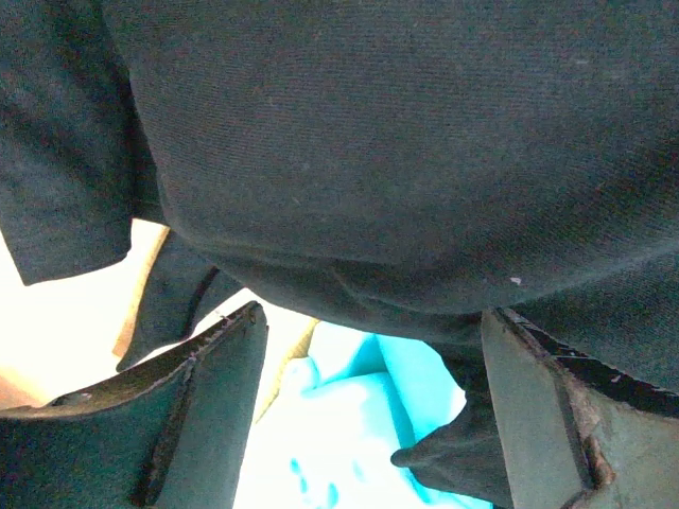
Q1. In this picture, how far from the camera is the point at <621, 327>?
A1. 0.114 meters

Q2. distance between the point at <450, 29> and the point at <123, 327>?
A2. 0.190 meters

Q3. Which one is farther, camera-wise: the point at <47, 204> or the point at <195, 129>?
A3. the point at <47, 204>

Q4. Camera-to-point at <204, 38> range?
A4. 0.117 meters

